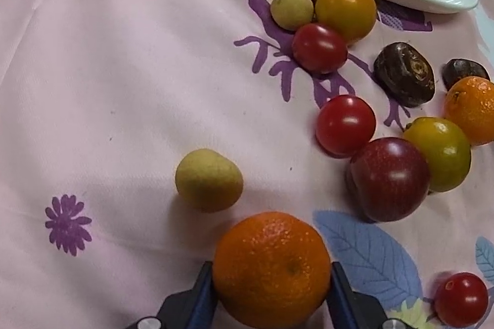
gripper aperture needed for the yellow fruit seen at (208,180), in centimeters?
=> 2.8 centimeters.
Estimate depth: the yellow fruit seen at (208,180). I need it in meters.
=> 0.118 meters.
